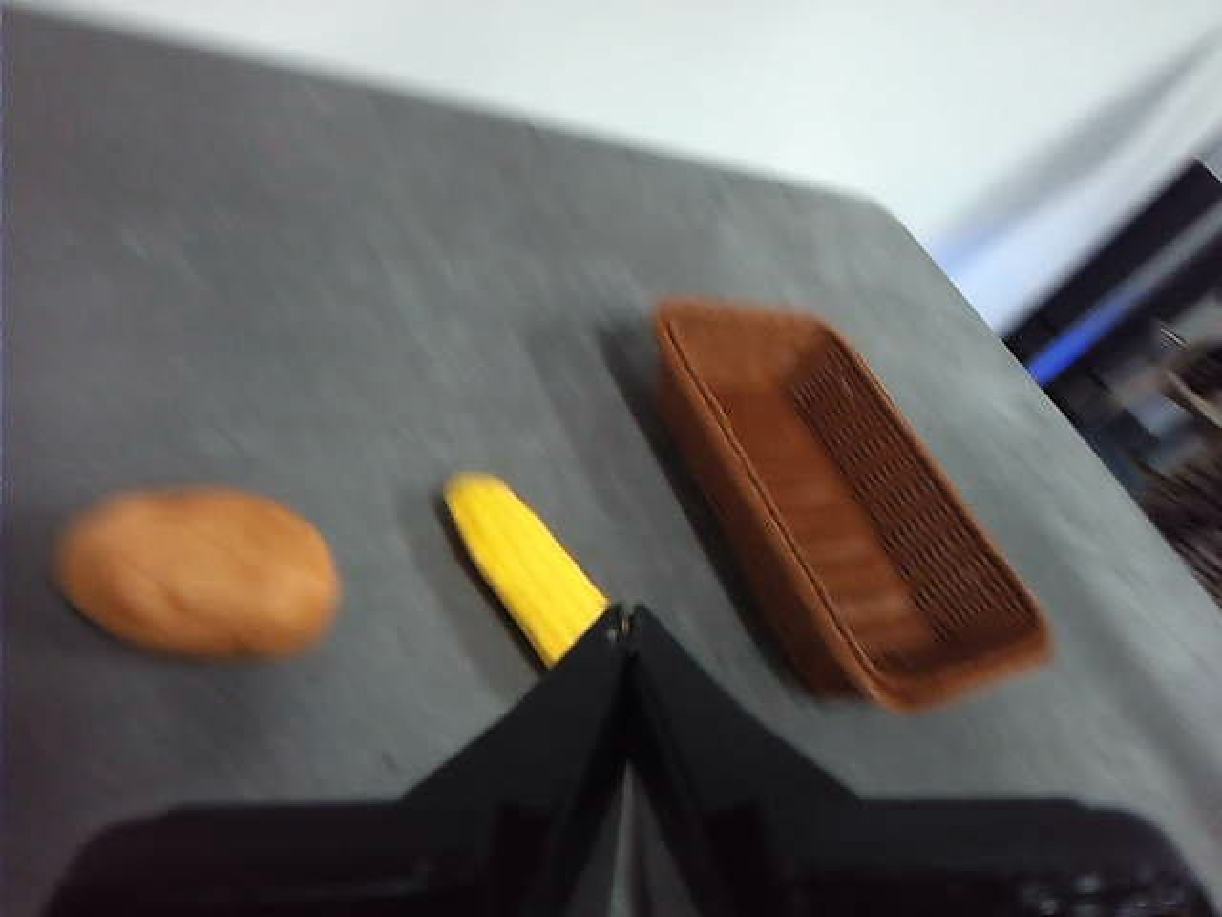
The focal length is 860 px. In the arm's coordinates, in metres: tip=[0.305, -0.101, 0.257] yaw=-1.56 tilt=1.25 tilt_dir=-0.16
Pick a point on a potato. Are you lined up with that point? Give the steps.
Potato: at (197, 570)
Spot straight below the gripper: below the picture
Gap right in the picture ≈ -0.079 m
Gap up in the picture ≈ 0.123 m
Picture right, in the arm's axes = (cos(yaw), sin(yaw)) = (cos(-1.56), sin(-1.56)) = (0.011, -1.000)
Picture up, in the arm's axes = (-sin(yaw), cos(yaw)) = (1.000, 0.011)
Move = gap right × picture right + gap up × picture up = -0.079 × (0.011, -1.000) + 0.123 × (1.000, 0.011) = (0.122, 0.080) m
Goal = tip + move = (0.305, -0.101) + (0.122, 0.080) = (0.427, -0.021) m
Distance to move = √(0.122² + 0.080²) = 0.146 m
Lined up (within 0.02 m)? 0.146 ≥ 0.02, so no
